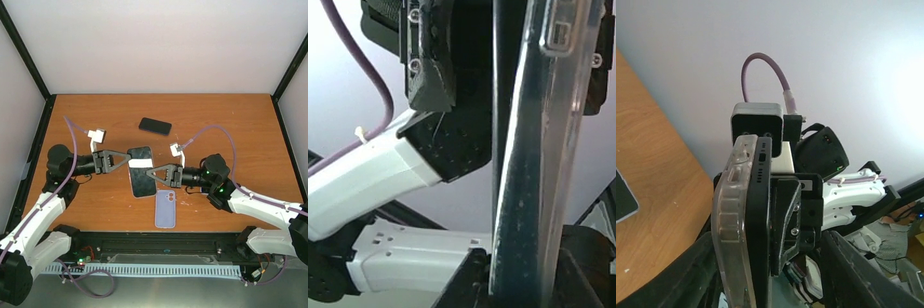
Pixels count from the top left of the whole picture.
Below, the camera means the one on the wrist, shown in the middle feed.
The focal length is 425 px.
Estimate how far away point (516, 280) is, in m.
0.074
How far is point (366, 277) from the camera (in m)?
0.425
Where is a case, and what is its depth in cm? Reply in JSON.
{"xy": [563, 80], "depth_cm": 6.9}
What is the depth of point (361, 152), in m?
0.361
